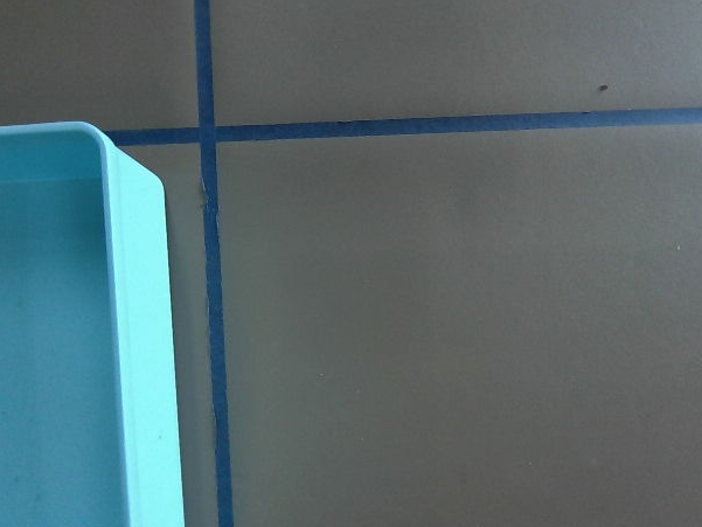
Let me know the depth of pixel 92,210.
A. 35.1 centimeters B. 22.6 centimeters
A
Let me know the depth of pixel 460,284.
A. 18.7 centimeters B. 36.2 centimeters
B
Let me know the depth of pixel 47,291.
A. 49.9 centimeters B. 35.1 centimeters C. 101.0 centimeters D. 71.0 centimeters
B
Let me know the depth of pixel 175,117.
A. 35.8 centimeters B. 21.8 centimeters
A
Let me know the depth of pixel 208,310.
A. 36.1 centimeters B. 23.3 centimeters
A
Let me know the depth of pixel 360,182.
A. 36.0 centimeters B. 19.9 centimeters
A
